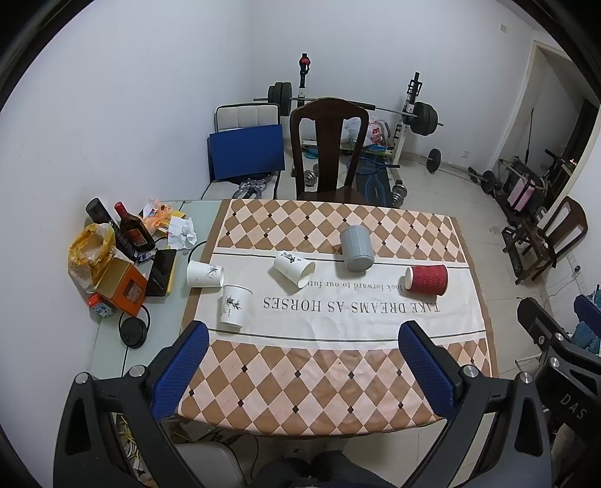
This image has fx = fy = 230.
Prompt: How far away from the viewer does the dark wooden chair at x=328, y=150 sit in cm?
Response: 113.5 centimetres

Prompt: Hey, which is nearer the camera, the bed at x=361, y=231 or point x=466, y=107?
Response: no bed in this image

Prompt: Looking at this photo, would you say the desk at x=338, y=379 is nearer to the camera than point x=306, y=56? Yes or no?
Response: yes

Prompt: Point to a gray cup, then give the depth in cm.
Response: x=357, y=248, 58.0 centimetres

